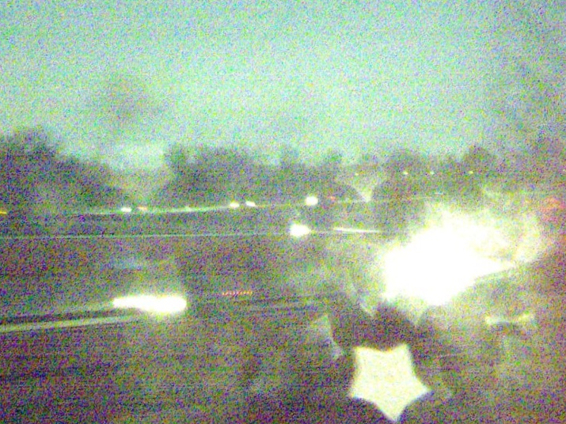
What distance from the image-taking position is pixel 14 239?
368cm

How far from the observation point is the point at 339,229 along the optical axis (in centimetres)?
491

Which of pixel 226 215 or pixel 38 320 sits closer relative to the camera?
pixel 226 215

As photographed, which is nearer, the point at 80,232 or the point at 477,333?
the point at 80,232

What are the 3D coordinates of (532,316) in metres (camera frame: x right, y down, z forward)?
(1.71, 0.69, 5.61)

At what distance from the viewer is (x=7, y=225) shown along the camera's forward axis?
363cm

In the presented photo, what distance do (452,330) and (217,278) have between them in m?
1.75

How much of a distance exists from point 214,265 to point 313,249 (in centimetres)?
67

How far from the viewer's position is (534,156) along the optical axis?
19169 mm

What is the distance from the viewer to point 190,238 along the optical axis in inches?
166

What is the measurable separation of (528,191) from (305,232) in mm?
15554

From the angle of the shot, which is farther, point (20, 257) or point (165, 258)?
point (165, 258)

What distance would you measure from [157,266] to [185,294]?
0.36m

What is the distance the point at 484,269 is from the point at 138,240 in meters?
2.93

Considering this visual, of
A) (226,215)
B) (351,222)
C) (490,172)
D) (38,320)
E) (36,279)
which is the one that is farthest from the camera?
(490,172)

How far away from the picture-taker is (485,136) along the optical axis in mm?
20719

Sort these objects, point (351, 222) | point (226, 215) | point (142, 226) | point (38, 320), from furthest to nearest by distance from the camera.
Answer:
point (38, 320) > point (351, 222) > point (226, 215) > point (142, 226)

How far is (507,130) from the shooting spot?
19951 millimetres

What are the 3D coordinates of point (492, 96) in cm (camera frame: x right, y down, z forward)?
(539, -291, 2068)

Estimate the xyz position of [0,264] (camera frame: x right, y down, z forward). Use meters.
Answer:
(-1.34, 0.24, 3.61)

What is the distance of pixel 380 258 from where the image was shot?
16.6 ft

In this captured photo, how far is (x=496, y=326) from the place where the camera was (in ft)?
17.6

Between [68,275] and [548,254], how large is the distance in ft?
12.1
